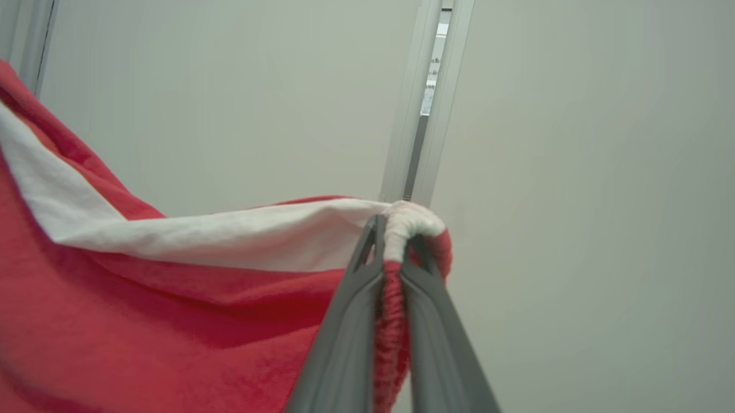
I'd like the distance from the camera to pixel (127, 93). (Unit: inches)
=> 28 inches from the camera.
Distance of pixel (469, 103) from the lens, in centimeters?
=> Its depth is about 48 centimeters.
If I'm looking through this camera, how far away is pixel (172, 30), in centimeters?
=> That's 68 centimeters.
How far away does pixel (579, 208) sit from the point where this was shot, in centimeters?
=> Close to 43 centimeters.
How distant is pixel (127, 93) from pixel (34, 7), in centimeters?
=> Looks like 41 centimeters.
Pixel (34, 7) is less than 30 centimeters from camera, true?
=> no
